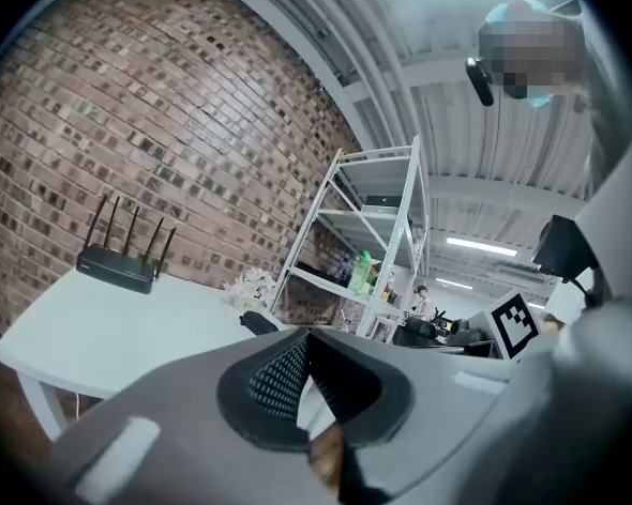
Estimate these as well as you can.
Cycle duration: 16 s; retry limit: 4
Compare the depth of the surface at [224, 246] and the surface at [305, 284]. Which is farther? The surface at [305, 284].
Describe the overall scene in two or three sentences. A wide-angle view shows an indoor workspace with a brick wall, a white table holding a black router, and a white metal shelf unit. The ceiling is white and ribbed with strip lights, and people and equipment are visible in the background. Part of a grey gripper with a dark, mesh-textured opening fills the foreground.
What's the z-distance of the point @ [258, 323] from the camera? It's about 0.51 m away.
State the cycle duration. 16 s
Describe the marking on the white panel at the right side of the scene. A black-and-white square fiducial marker
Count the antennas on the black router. Five
